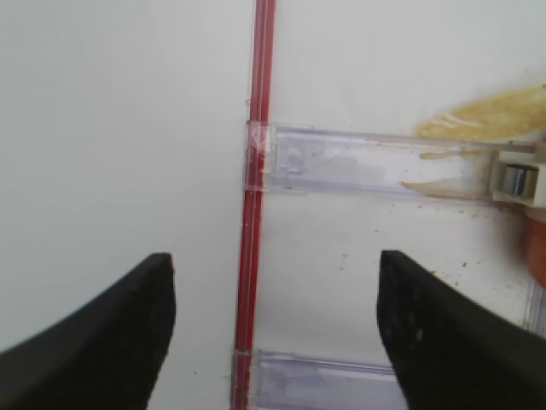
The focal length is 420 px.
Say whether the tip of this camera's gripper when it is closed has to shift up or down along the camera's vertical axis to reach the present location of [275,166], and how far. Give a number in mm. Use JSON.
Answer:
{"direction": "up", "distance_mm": 38}

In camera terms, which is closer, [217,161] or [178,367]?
[217,161]

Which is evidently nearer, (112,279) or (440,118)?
(440,118)

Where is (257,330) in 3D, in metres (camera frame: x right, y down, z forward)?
(-0.010, 0.088, 0.254)

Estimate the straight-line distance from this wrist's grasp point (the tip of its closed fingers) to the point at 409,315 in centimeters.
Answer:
3.9

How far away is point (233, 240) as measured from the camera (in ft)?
0.809

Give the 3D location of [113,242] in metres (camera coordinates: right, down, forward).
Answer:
(-0.096, 0.034, 0.253)

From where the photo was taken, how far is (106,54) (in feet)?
0.773

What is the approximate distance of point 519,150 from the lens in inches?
8.88

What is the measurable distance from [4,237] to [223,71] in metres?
0.169

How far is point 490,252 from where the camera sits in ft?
0.774

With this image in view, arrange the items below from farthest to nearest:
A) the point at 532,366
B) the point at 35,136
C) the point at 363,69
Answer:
the point at 35,136 → the point at 363,69 → the point at 532,366

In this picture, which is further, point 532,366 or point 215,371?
point 215,371

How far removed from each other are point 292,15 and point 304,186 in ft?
0.304

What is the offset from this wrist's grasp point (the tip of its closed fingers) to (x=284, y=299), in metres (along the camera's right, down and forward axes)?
(0.005, 0.040, 0.129)

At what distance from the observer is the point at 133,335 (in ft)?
0.295

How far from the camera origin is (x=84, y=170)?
247 millimetres

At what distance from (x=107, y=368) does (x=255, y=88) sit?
0.179 m

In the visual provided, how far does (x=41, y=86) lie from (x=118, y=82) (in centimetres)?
4.5

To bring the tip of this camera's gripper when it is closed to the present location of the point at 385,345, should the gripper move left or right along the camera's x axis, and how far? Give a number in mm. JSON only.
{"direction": "right", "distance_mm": 29}

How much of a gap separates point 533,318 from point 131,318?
0.781ft

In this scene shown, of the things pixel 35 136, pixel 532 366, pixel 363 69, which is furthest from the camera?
pixel 35 136

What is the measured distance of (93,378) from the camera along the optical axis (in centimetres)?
7.1

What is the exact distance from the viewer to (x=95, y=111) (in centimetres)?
24.1

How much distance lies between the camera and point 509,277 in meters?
0.237

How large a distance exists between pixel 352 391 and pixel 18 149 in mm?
246

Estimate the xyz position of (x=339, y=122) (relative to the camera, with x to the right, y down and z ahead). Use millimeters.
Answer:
(36, -35, 231)
